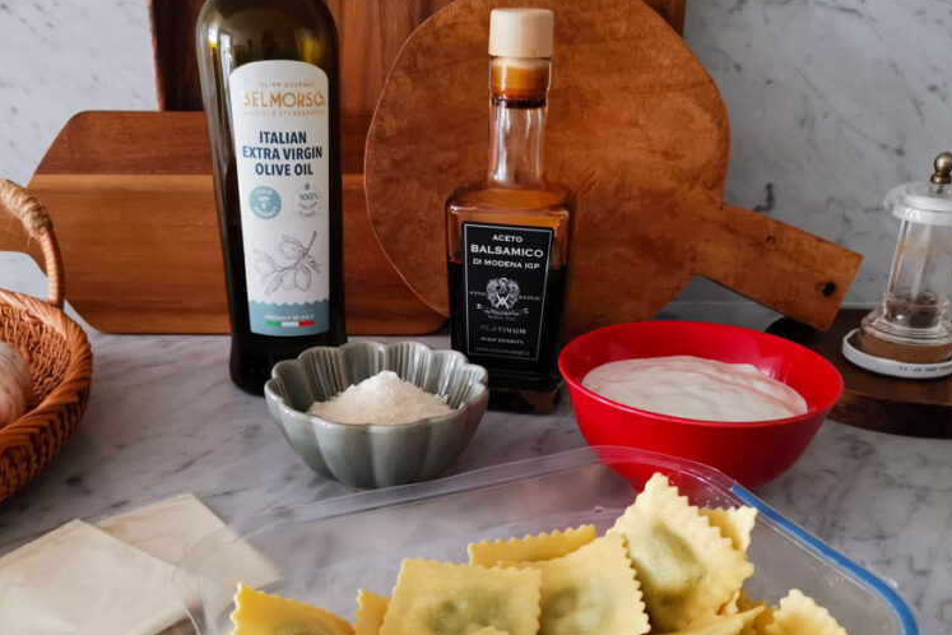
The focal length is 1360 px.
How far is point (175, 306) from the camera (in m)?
0.793
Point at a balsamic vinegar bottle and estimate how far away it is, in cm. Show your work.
Pixel: (512, 230)
Opposite edges: (509, 406), (520, 10)
Apparent span = √((520 - 509)² + (406 - 10)²) = 396 px
Real span ≈ 19.5 cm
Distance from the camera = focal length × real span / apparent span = 1360 × 19.5 / 396 = 67.0 cm
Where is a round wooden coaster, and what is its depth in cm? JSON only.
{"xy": [943, 401], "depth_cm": 69.1}
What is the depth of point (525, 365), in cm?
69.7
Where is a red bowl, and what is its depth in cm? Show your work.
Pixel: (691, 435)
Opposite edges: (563, 375), (827, 413)
Apparent span = √((827 - 563)² + (413 - 375)²) = 267 px
Real span ≈ 12.1 cm
Distance from the camera = focal length × real span / apparent span = 1360 × 12.1 / 267 = 61.6 cm
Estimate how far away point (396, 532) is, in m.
0.553
